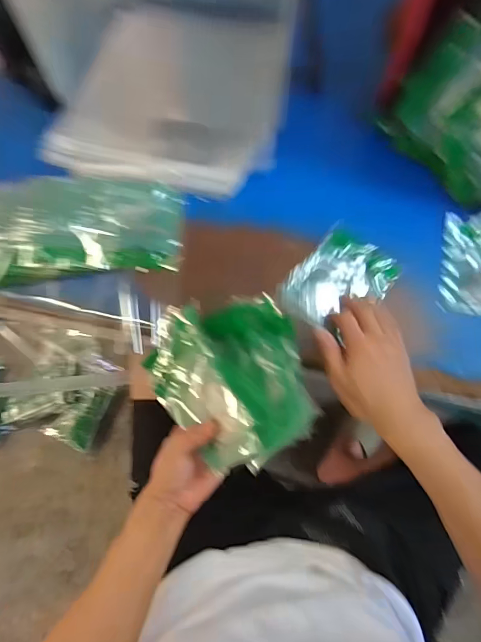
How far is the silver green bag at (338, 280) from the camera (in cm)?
49.5
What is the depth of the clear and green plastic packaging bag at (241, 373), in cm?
39.7
